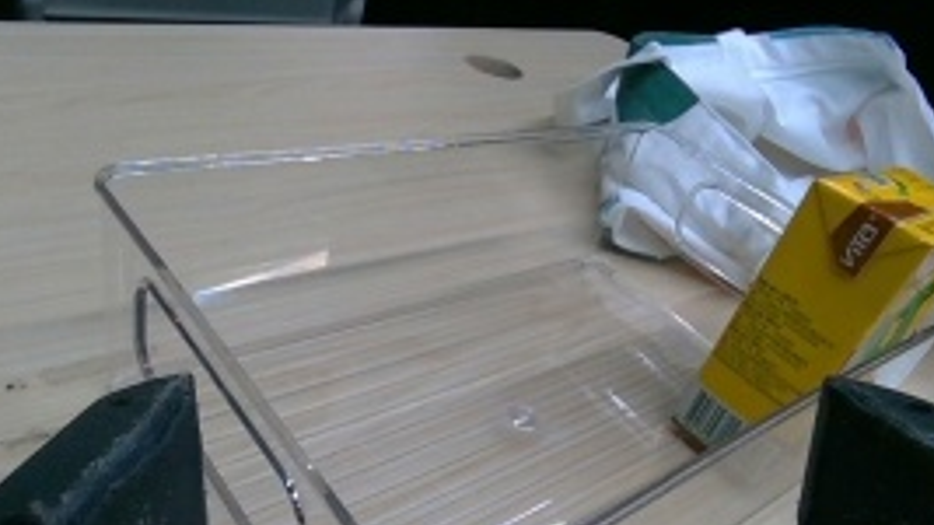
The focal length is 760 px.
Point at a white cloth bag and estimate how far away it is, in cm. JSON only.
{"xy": [788, 106], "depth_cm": 46.6}
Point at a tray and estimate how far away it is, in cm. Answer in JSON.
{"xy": [460, 488], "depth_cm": 26.2}
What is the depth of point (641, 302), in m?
0.384
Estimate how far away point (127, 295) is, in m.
0.221
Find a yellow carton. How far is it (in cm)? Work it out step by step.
Location: (883, 236)
Edge pixels: (765, 269), (872, 353)
Apparent size = sqrt((872 - 765)^2 + (353 - 269)^2) = 136 px
Actual size ≈ 4.4 cm
Depth = focal length * actual size / apparent size = 760 * 4.4 / 136 = 24.6 cm
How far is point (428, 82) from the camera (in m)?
0.545
